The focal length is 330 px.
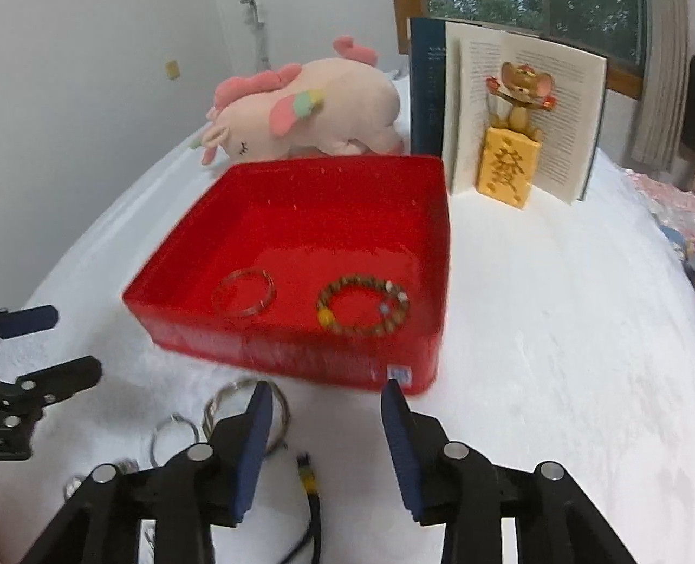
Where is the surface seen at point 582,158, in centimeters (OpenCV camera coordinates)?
(29.7, -15.9, 32.2)

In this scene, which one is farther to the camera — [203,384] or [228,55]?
[228,55]

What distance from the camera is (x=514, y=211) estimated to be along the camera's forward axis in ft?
1.198

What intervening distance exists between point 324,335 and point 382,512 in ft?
0.378

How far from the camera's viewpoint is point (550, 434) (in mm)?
180

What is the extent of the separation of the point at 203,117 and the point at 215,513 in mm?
1860

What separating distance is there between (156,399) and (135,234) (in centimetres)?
31.4

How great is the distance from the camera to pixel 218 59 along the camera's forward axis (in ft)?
4.784

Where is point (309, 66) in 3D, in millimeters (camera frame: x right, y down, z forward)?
(-50, -318, 412)

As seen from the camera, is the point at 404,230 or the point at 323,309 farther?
the point at 404,230

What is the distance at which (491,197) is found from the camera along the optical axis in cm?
38.8

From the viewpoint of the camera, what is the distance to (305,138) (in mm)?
453

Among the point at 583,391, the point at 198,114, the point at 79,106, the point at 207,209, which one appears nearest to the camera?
the point at 583,391

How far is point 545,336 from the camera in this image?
0.236 m

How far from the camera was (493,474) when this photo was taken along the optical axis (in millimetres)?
64

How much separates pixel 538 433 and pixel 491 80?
0.360m

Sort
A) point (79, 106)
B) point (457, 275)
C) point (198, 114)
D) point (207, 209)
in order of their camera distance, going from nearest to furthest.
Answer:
point (457, 275) → point (207, 209) → point (79, 106) → point (198, 114)

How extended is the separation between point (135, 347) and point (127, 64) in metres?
1.394

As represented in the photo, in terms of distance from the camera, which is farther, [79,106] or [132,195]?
[79,106]

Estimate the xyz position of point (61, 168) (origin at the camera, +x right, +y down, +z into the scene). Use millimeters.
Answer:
(-1014, -439, 814)

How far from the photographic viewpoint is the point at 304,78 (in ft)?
1.332

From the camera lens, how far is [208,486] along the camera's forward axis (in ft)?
0.206

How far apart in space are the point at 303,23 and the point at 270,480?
1949 millimetres
